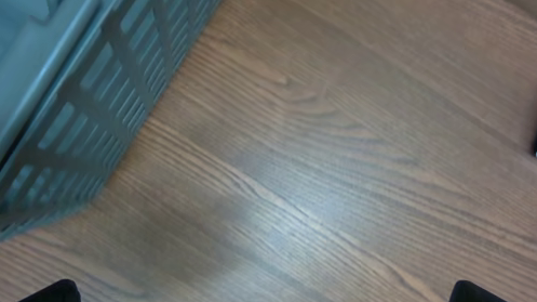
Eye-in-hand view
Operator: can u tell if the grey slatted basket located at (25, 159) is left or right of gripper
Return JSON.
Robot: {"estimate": "left"}
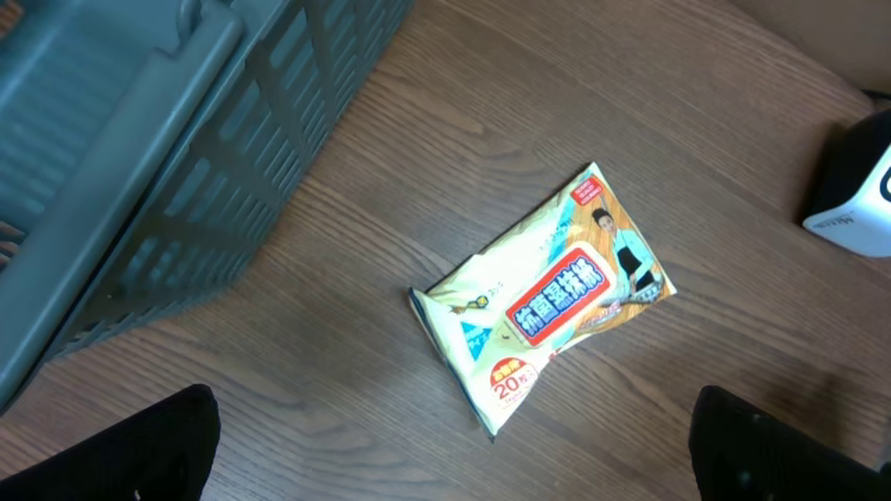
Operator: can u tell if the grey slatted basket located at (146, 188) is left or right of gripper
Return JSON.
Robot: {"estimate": "left"}
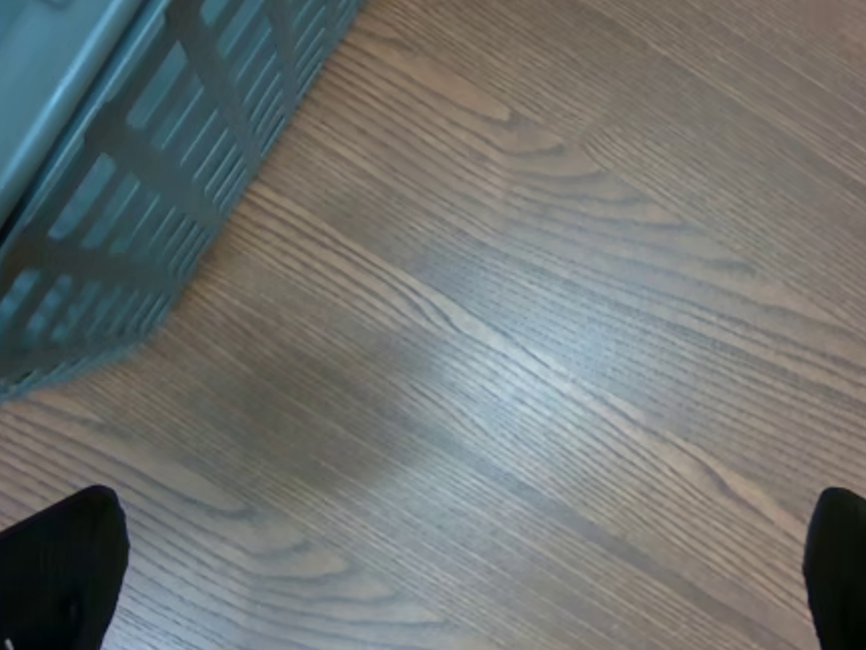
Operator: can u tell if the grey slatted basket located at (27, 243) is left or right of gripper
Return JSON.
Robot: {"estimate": "left"}
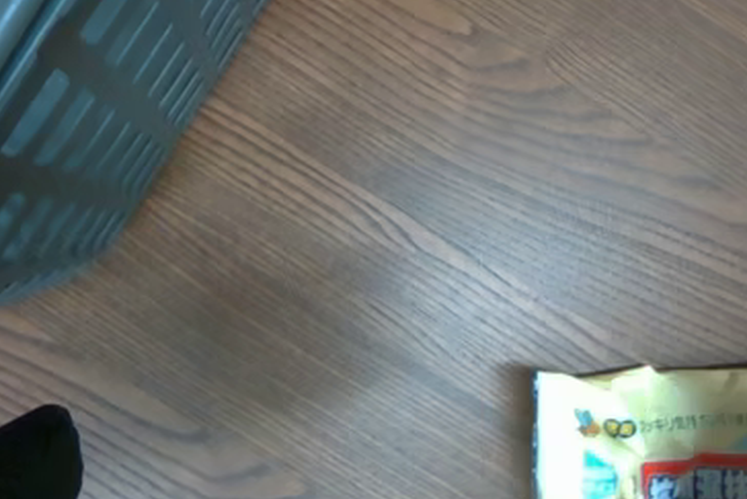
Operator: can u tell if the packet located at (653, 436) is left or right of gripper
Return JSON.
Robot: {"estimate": "right"}
